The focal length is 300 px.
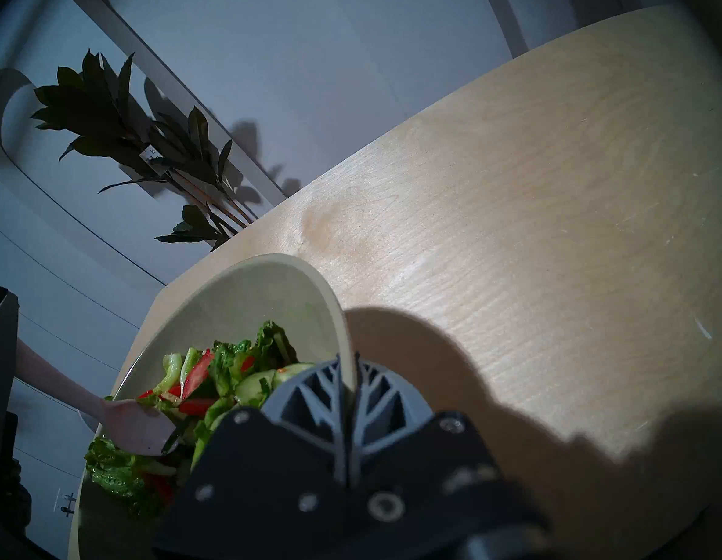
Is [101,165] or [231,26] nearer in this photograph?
[231,26]

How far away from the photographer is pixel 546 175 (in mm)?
225

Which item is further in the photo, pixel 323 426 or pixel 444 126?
pixel 444 126

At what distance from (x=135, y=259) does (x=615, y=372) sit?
2.766 m

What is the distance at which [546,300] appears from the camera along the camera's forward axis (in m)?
0.173

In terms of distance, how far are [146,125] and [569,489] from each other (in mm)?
1832

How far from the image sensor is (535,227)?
20.5 cm

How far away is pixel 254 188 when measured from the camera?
1.724m

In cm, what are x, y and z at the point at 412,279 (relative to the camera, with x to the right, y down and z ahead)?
(4.2, 0.0, 24.2)

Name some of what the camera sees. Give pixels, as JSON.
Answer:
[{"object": "small pale pink plastic spoon", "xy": [134, 420]}]

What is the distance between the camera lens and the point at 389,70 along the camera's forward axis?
1352mm

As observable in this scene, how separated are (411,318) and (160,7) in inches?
73.30

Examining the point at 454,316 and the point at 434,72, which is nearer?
the point at 454,316

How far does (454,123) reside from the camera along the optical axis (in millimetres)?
351

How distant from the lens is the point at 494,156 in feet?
0.896

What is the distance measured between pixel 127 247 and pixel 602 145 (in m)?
2.690

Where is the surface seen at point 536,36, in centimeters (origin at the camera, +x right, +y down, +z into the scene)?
(92.5, -125.4, 127.6)

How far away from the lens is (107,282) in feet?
7.333
